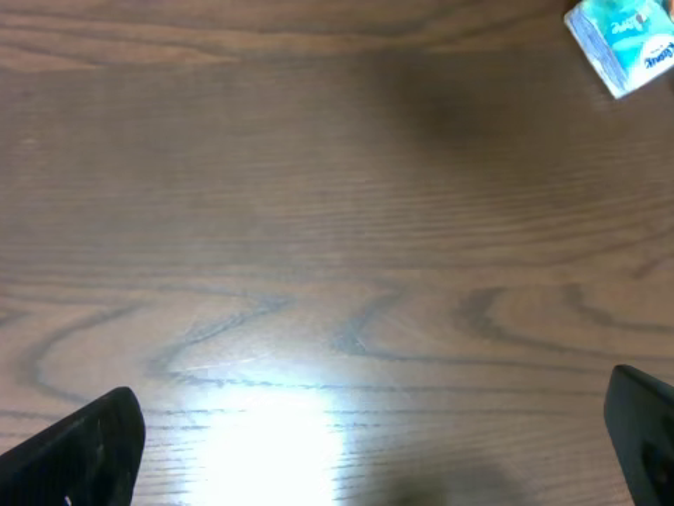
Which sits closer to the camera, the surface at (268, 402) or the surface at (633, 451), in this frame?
the surface at (633, 451)
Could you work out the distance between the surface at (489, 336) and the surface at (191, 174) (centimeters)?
25.1 centimetres
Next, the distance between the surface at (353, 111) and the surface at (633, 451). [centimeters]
29.8 centimetres
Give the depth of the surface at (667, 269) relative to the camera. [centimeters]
32.5 centimetres
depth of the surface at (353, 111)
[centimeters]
34.1 centimetres
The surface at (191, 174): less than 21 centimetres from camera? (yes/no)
no
